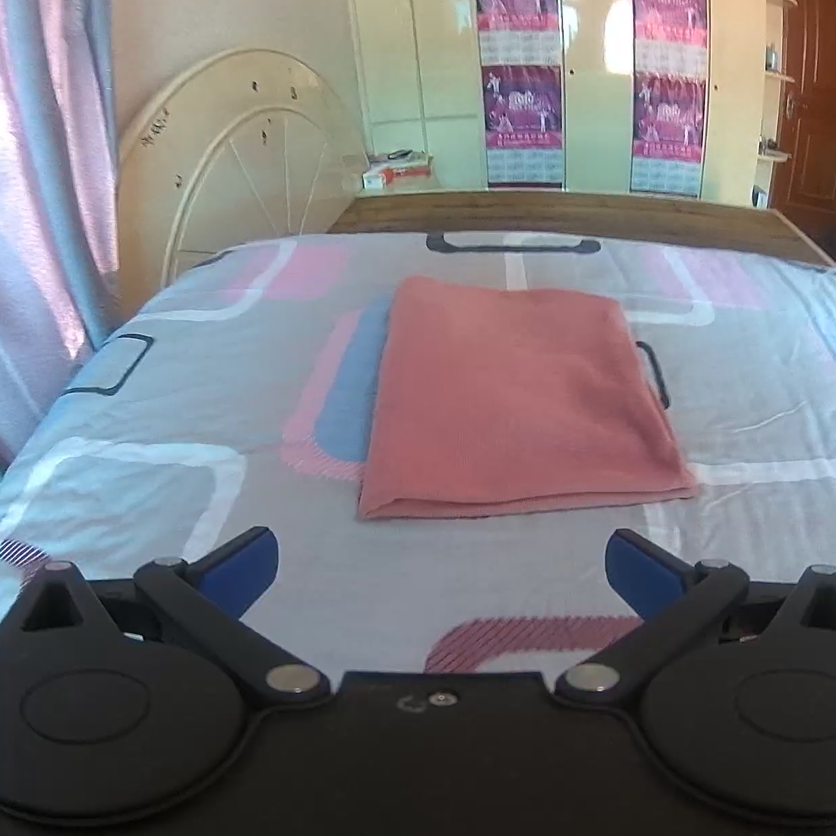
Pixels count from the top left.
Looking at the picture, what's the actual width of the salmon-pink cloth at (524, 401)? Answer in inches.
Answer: approximately 9.4 in
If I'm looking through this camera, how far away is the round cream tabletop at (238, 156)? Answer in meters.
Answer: approximately 1.163 m
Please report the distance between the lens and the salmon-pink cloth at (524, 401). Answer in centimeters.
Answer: approximately 41.9 cm
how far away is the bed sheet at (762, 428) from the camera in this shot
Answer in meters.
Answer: approximately 0.418 m
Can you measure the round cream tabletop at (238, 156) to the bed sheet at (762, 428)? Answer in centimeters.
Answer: approximately 134.1 cm
